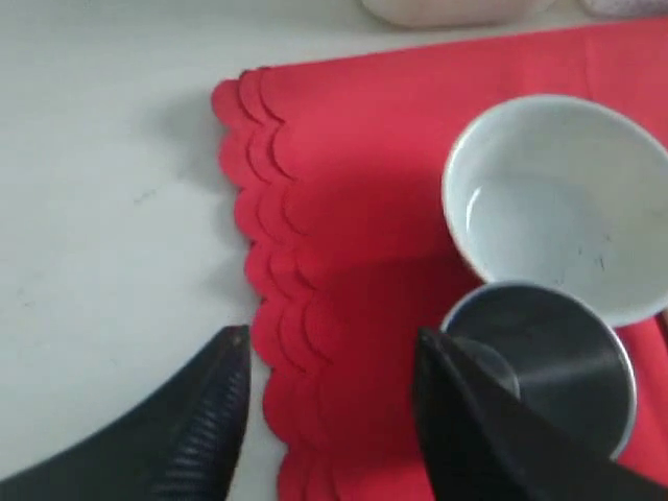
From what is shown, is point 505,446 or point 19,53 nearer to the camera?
point 505,446

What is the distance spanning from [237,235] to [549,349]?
0.174 meters

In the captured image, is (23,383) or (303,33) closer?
(23,383)

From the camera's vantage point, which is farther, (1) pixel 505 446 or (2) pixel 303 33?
(2) pixel 303 33

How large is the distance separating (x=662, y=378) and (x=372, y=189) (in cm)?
18.7

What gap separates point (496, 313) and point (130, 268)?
19.5 cm

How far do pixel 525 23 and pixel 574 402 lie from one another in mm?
276

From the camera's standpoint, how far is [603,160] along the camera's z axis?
294 mm

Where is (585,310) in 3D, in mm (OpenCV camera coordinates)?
(102, 34, 209)

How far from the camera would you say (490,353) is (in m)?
0.258

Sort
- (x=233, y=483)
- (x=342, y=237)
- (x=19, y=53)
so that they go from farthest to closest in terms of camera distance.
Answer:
(x=19, y=53) > (x=342, y=237) > (x=233, y=483)

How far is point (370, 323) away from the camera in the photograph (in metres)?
0.278

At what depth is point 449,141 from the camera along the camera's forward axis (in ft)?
1.070

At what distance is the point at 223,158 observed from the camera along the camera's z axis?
1.009ft

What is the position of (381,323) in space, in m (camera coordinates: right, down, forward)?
(0.027, 0.052, 0.278)

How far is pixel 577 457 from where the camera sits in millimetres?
69

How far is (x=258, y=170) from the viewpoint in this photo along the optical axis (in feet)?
1.008

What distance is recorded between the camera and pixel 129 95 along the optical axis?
333 mm

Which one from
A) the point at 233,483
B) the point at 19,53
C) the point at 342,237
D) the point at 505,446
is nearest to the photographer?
the point at 505,446

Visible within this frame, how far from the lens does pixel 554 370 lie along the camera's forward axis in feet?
0.753

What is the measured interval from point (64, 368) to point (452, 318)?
0.646ft

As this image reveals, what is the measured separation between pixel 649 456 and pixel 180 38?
374 millimetres

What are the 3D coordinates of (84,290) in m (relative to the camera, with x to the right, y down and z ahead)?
(-0.134, 0.034, 0.281)
